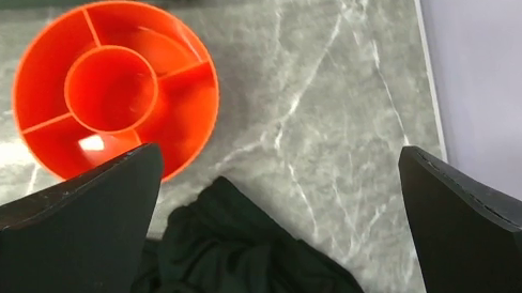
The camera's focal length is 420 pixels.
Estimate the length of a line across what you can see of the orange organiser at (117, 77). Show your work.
True span ≈ 14.9 cm
Opposite edges: (14, 87), (218, 91)
Apparent span = √((218 - 14)² + (91 - 87)²) = 204 px
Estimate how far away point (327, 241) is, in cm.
42.7
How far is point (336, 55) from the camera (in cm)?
45.6
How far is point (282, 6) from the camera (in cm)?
45.2
